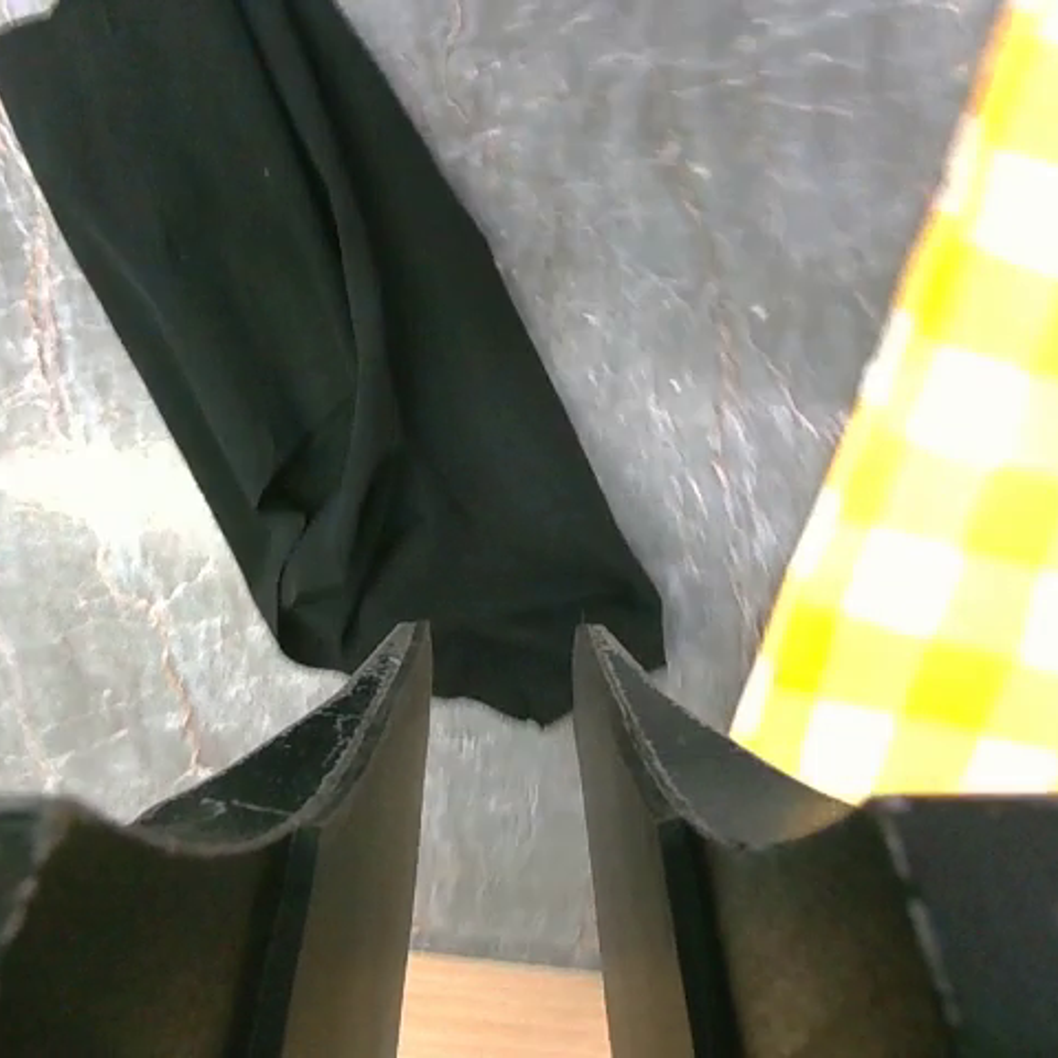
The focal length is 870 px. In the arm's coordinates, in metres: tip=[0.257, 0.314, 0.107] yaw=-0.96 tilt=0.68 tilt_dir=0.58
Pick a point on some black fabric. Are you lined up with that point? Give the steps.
Black fabric: at (285, 263)
Going straight down, the gripper lands at: (498, 552)
Error right in the image ≈ -0.054 m
Error up in the image ≈ 0.076 m
Image right, in the arm's axes = (cos(yaw), sin(yaw)) = (cos(-0.96), sin(-0.96)) = (0.574, -0.819)
Image up, in the arm's axes = (-sin(yaw), cos(yaw)) = (0.819, 0.574)
Move = error right * image right + error up * image up = -0.054 * (0.574, -0.819) + 0.076 * (0.819, 0.574) = (0.031, 0.088) m
New position = tip + move = (0.257, 0.314) + (0.031, 0.088) = (0.288, 0.402) m
Length of the move = sqrt(0.031^2 + 0.088^2) = 0.093 m
Lined up (within 0.02 m)? 0.093 >= 0.02, so no
